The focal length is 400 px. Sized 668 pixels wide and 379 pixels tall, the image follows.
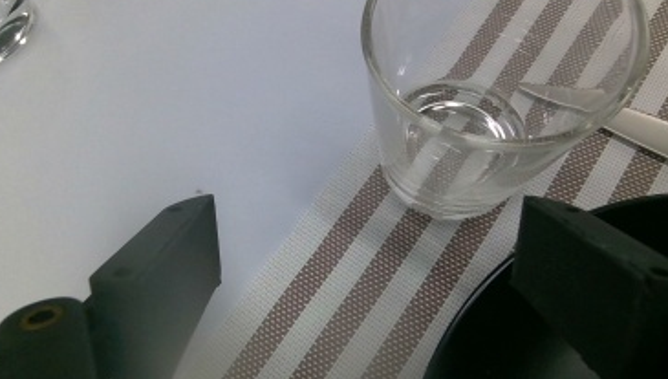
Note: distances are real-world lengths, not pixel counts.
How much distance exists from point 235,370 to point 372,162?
11.0 centimetres

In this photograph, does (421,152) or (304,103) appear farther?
(304,103)

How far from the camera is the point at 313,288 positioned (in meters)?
0.17

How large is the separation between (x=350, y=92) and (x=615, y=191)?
12.8 centimetres

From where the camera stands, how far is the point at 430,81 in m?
0.20

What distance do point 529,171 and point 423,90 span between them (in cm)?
9.0

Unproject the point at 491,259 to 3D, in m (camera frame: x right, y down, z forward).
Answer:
(0.067, 0.029, 0.169)

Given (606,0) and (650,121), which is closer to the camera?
(606,0)

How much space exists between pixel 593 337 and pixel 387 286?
0.334ft

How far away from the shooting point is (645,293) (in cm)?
6.2

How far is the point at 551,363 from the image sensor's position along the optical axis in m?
0.15

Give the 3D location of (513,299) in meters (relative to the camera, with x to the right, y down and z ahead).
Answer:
(0.065, 0.040, 0.145)

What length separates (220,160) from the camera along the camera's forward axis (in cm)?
19.9

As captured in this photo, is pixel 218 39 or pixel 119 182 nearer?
pixel 119 182

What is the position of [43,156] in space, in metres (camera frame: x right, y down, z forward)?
(-0.158, -0.018, 0.214)

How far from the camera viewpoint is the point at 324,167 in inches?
7.54

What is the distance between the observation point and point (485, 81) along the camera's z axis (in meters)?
0.20

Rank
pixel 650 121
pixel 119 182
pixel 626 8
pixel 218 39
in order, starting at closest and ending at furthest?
1. pixel 626 8
2. pixel 650 121
3. pixel 119 182
4. pixel 218 39

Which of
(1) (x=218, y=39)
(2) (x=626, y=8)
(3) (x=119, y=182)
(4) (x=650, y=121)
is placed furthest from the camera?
(1) (x=218, y=39)

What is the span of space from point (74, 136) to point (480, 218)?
21.5cm

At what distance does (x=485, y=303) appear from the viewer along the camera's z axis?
141 millimetres

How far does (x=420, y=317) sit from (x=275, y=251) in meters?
0.07

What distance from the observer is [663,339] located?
6.3 centimetres
